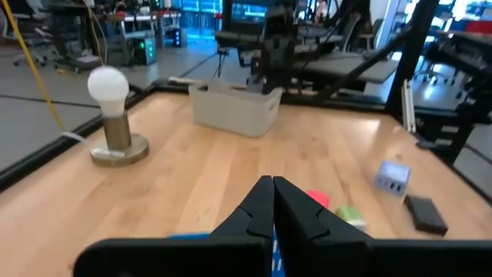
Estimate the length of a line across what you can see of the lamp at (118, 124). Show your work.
Physical size ≈ 15.9 cm
Endpoints: (116, 69), (120, 165)
Size in the image = √((120 - 116)² + (165 - 69)²) = 96 px
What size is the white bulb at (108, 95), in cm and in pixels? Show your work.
Physical size ≈ 7.9 cm
Endpoints: (108, 66), (108, 116)
Size in the image = 116 - 66 = 50 px
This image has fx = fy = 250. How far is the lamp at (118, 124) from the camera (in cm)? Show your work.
Depth = focal length × physical size / size in the image = 250 × 15.9 / 96 = 41.4 cm
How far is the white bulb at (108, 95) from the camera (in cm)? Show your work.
Depth = focal length × physical size / size in the image = 250 × 7.9 / 50 = 39.5 cm
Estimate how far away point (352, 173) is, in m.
0.453
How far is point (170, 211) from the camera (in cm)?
33.9
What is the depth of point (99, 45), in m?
4.104
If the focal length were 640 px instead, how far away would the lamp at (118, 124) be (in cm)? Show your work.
Depth = focal length × physical size / size in the image = 640 × 15.9 / 96 = 106.0 cm
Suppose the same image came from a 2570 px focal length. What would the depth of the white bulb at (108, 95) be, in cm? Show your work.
Depth = focal length × physical size / size in the image = 2570 × 7.9 / 50 = 406.1 cm
